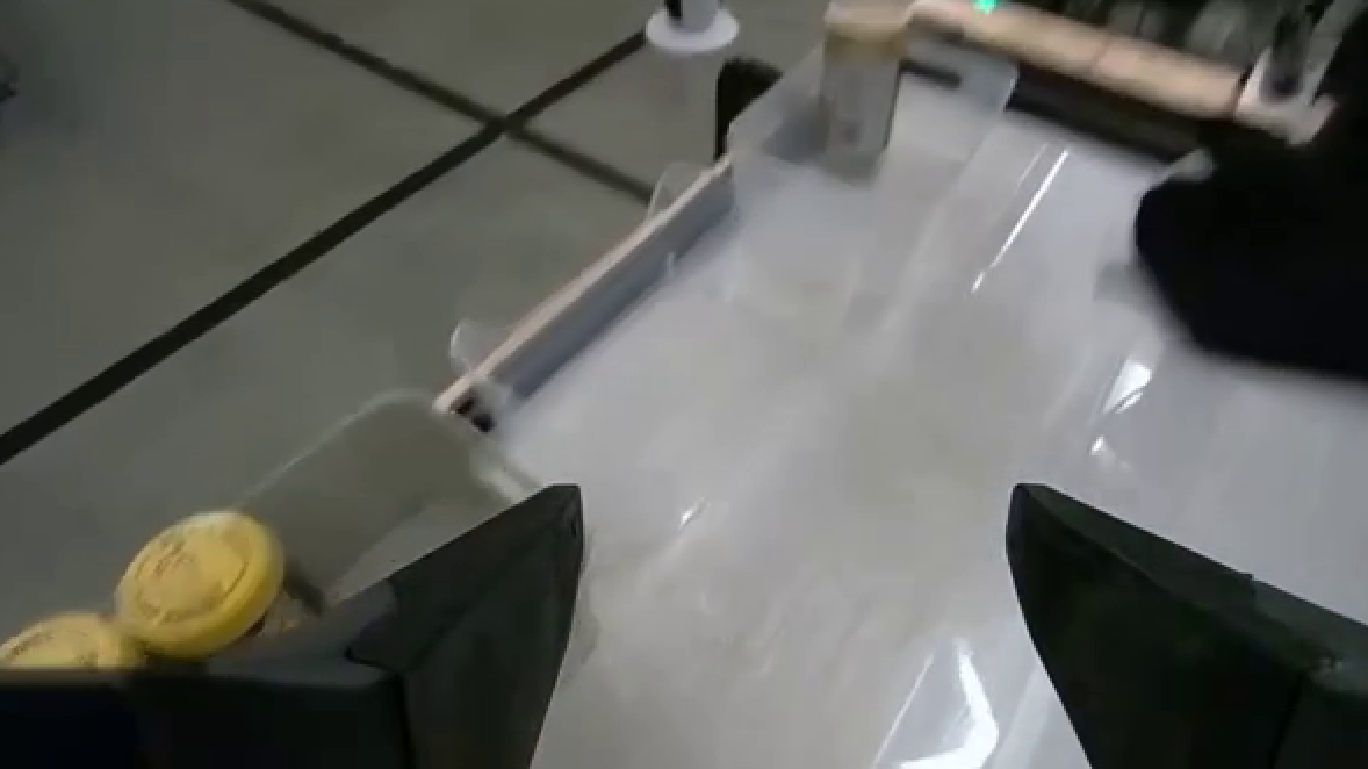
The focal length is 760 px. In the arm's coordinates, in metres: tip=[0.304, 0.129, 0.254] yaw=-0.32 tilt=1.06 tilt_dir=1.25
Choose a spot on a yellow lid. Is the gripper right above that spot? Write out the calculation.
Yellow lid: at (200, 584)
Where the gripper would land: below the picture
Offset right in the picture ≈ -0.197 m
Offset up in the picture ≈ 0.061 m
Picture right, in the arm's axes = (cos(yaw), sin(yaw)) = (cos(-0.32), sin(-0.32)) = (0.949, -0.315)
Picture up, in the arm's axes = (-sin(yaw), cos(yaw)) = (0.315, 0.949)
Move = offset right × picture right + offset up × picture up = -0.197 × (0.949, -0.315) + 0.061 × (0.315, 0.949) = (-0.168, 0.120) m
New position = tip + move = (0.304, 0.129) + (-0.168, 0.120) = (0.136, 0.249) m
Distance to move = √((-0.168)² + 0.120²) = 0.206 m
Lined up (within 0.02 m)? 0.206 ≥ 0.02, so no
